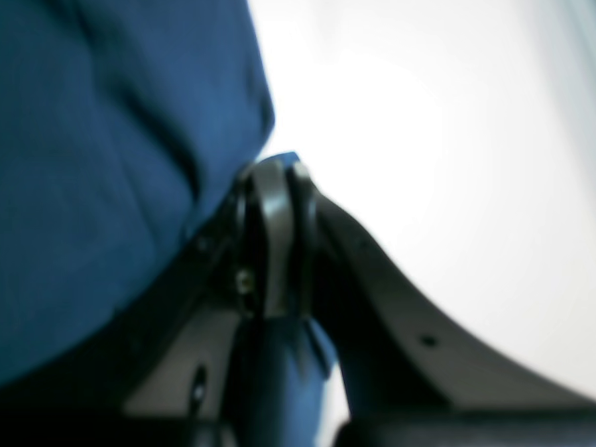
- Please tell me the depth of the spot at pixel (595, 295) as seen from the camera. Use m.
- The spot at pixel (595, 295) sits about 0.313 meters away.
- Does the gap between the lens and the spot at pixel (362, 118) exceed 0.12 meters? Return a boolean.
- true
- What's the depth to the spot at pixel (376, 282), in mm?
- Around 70 millimeters.
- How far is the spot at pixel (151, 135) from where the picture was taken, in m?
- That's 0.162 meters.
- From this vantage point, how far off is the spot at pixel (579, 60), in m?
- It's roughly 0.352 meters from the lens.
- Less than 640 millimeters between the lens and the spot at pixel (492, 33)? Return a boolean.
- true
